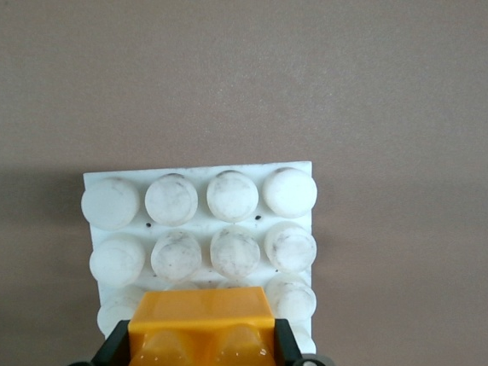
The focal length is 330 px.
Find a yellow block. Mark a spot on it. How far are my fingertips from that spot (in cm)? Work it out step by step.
Where the fingertips would meet: pixel (204, 333), depth: about 16.4 cm
Yellow block: pixel (193, 337), depth: about 13.8 cm
Forward = object depth - fingertip depth = 13.8 - 16.4 = -2.6 cm
Right of the fingertips: about -0.3 cm
Down from the fingertips: about -0.8 cm
Straight-line distance = sqrt(forward^2 + right^2 + down^2) = sqrt((-2.6)^2 + (-0.3)^2 + (-0.8)^2) = 2.7 cm
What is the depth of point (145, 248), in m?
0.191
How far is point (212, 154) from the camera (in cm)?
19.0
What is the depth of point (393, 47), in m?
0.186
